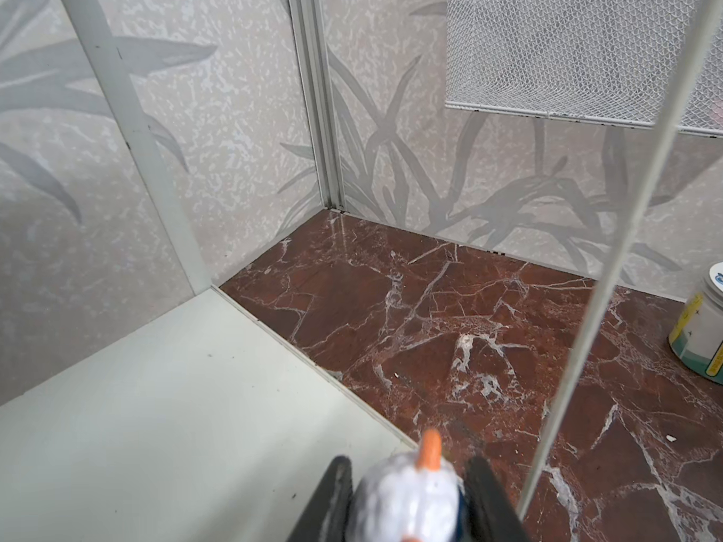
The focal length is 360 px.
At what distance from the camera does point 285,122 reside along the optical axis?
1.959 ft

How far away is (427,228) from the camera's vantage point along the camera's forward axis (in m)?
0.648

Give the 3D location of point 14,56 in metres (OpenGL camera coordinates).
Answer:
(-0.285, 0.168, -0.345)

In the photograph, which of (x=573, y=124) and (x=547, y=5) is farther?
(x=573, y=124)

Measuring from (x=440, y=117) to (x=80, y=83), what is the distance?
41.5 cm

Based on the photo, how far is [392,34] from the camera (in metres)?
0.510

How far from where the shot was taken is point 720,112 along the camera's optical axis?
275mm

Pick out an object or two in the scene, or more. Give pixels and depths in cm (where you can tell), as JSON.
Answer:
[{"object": "white mesh basket", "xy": [621, 37]}, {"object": "shelf", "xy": [123, 441], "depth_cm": 16.2}, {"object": "white-headed toy", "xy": [408, 507], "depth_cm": 7.7}]

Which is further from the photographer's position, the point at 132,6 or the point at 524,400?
the point at 132,6

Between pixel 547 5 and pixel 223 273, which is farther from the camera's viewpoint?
pixel 223 273

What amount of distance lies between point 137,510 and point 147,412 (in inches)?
1.61

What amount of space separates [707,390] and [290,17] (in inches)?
26.73

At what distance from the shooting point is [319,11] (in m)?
0.547

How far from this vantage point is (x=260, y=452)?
14.9cm

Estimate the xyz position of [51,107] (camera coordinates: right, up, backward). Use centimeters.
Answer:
(-27.9, 14.0, -37.3)

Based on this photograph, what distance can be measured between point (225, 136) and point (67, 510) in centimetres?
46.1

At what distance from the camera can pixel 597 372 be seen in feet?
1.105

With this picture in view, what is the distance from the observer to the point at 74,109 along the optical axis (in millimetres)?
387
